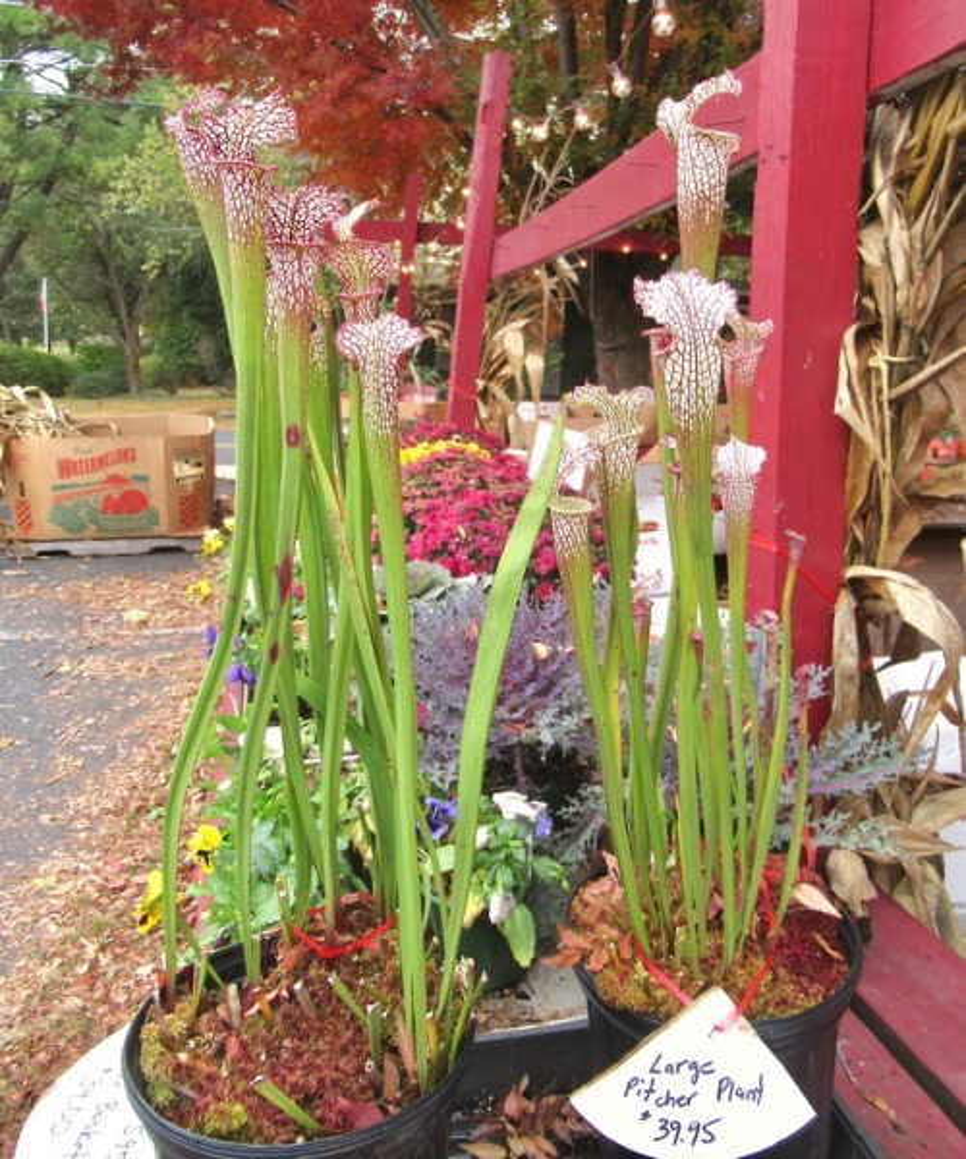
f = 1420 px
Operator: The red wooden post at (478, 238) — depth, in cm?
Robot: 315.1 cm from the camera.
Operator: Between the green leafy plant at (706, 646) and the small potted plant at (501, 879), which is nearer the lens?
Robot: Going with the green leafy plant.
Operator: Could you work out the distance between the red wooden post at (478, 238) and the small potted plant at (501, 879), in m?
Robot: 2.226 m
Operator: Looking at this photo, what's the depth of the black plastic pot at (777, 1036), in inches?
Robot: Looks like 36.2 in.
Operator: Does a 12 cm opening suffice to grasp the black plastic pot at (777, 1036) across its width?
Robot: No.
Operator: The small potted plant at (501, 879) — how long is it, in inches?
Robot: Best guess, 6.4 in.
